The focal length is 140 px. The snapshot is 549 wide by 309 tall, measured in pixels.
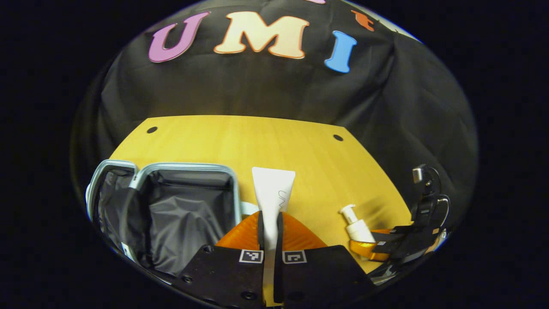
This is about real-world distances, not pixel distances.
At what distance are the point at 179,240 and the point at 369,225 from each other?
447mm

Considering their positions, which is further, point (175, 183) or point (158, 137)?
point (158, 137)

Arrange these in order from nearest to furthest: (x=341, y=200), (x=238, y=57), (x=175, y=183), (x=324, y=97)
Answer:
(x=175, y=183), (x=341, y=200), (x=238, y=57), (x=324, y=97)

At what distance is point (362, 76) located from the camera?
480 millimetres

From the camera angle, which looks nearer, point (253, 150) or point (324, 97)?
point (253, 150)

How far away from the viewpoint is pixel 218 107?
556 mm

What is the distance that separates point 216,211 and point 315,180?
267mm

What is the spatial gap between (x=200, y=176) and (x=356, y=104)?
80.3 cm

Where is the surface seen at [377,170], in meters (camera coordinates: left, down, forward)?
(-0.429, 0.060, 0.450)

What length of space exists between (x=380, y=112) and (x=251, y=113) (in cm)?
71.3

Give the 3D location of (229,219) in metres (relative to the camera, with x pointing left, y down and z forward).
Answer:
(0.088, 0.138, 0.235)

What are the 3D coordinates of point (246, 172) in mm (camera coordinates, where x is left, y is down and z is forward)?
(71, 45, 348)

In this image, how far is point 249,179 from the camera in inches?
13.14

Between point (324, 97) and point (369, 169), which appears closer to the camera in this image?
point (369, 169)

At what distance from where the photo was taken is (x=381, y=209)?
0.983 feet

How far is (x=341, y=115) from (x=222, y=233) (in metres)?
0.800

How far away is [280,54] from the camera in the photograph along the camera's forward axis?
1.318 ft

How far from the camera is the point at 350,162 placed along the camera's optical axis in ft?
1.502

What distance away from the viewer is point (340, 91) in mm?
566

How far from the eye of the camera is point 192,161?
1.128 ft

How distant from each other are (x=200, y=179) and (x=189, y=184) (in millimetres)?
39

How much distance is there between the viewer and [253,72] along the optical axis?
454 millimetres

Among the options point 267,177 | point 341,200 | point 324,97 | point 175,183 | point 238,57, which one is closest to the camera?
point 267,177
